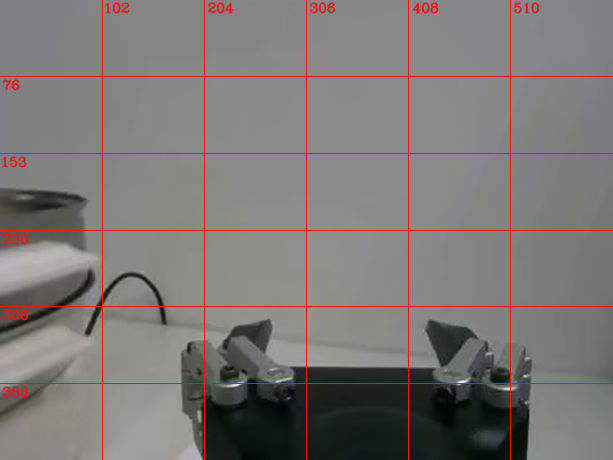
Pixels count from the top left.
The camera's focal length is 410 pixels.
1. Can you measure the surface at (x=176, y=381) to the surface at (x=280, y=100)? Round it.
0.38 m
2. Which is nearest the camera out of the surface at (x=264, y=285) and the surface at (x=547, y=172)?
the surface at (x=547, y=172)
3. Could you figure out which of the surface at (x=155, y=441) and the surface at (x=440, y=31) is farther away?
the surface at (x=440, y=31)
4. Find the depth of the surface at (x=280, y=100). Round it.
0.55 m
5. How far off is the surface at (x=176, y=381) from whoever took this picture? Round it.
0.49 m
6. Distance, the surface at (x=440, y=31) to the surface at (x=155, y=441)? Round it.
0.54 m
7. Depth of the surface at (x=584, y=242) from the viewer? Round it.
0.48 m
